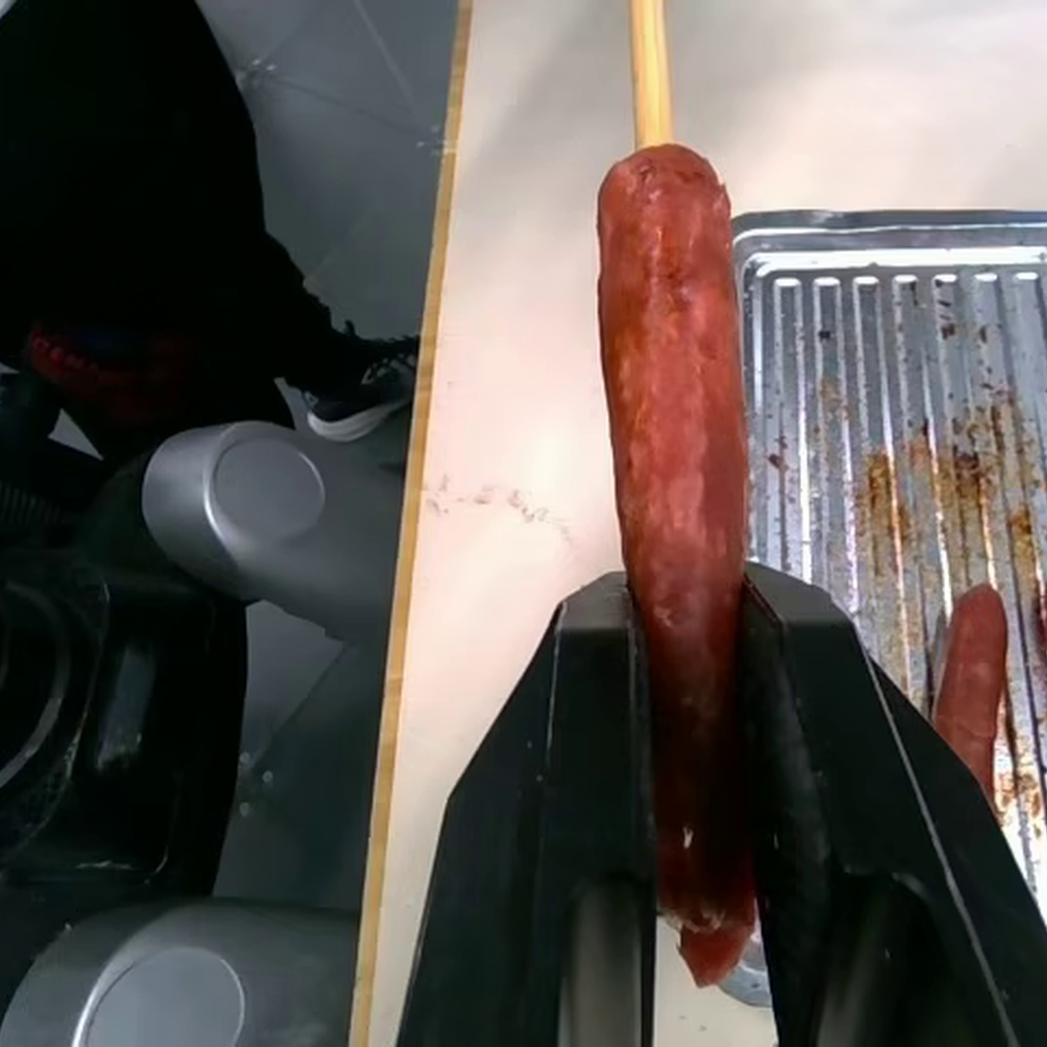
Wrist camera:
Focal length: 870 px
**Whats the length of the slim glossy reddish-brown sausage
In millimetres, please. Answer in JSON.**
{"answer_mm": 94}

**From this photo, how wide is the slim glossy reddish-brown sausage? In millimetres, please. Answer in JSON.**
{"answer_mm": 12}

